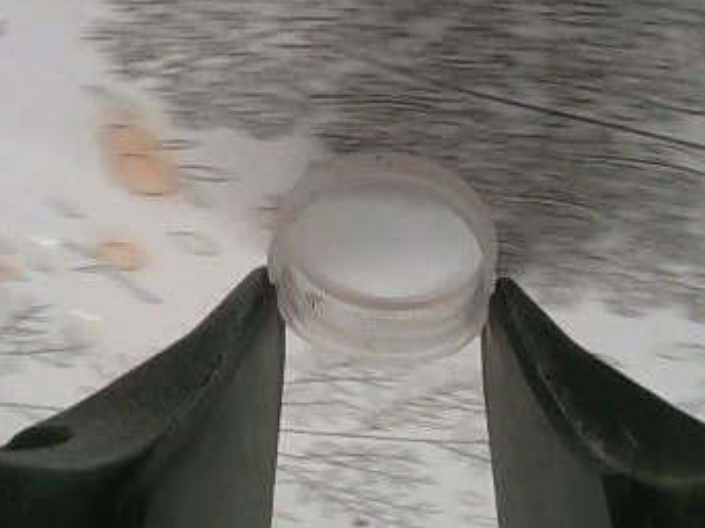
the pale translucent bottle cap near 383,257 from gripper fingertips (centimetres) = 1.2
